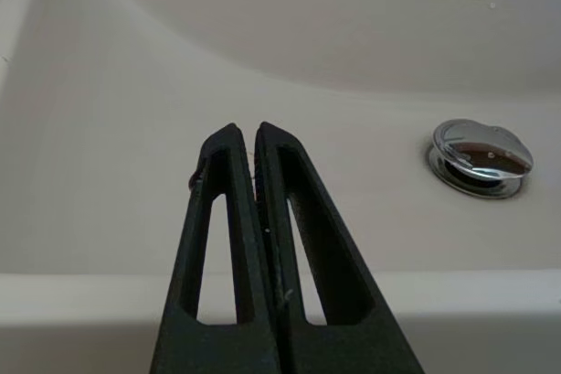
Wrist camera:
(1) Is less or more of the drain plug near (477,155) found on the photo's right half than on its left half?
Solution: More.
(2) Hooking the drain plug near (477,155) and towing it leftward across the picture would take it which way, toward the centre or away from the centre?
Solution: Toward the centre.
